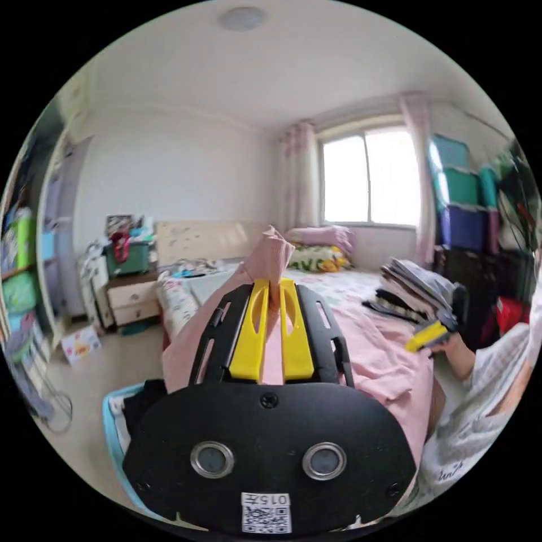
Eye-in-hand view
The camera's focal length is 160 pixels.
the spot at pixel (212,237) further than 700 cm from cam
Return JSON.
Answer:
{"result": false}
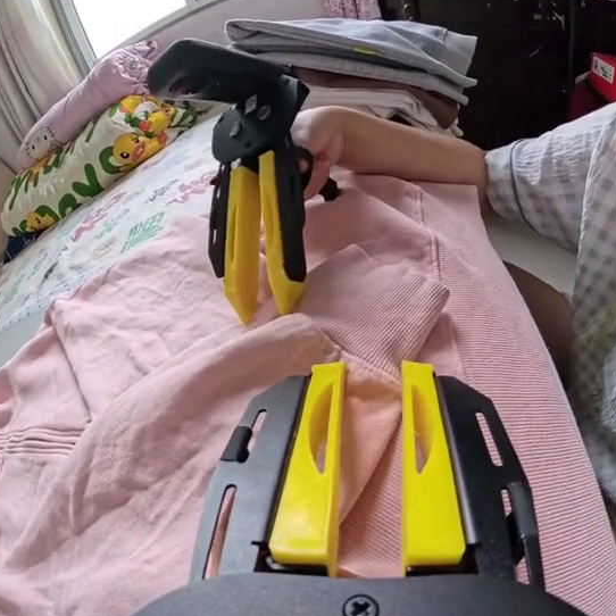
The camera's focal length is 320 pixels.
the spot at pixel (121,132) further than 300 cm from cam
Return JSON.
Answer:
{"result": false}
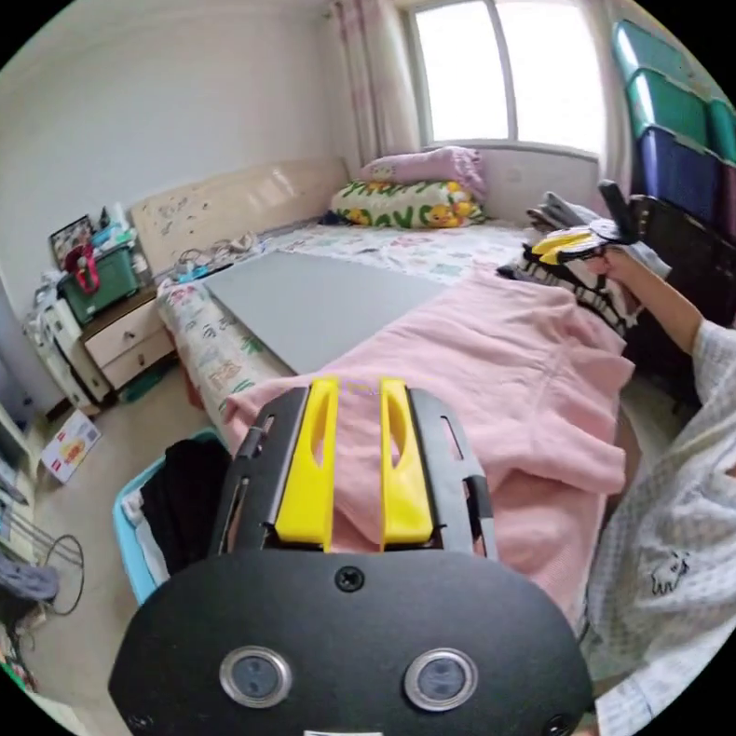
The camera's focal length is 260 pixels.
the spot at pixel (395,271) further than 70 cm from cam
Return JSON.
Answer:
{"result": true}
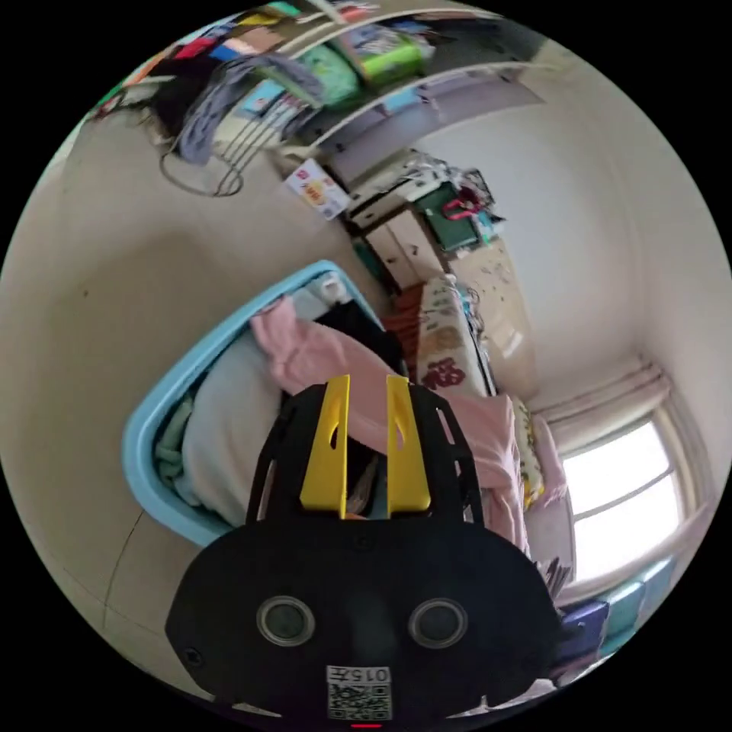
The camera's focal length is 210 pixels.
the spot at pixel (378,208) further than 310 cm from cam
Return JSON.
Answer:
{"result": false}
